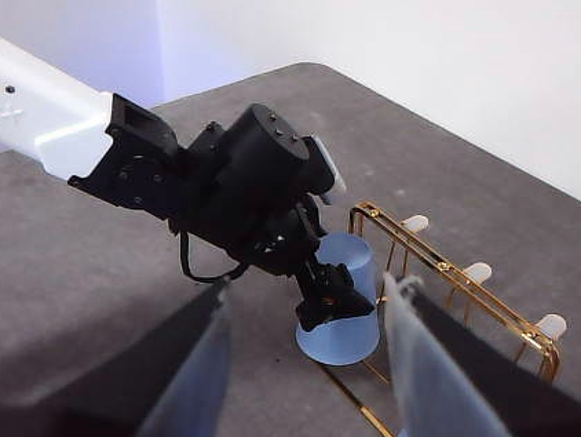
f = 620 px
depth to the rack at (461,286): 513 mm.
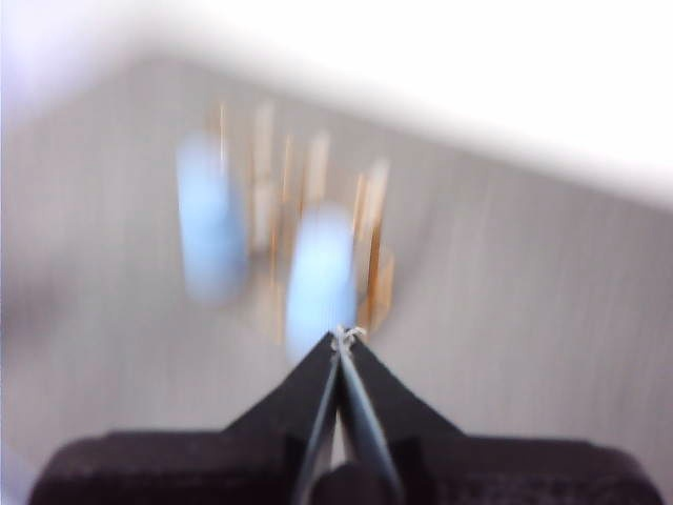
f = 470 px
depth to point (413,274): 622 mm.
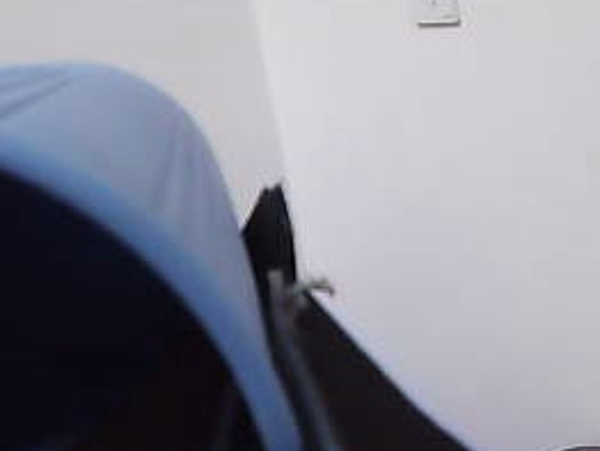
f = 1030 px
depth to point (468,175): 1149 mm.
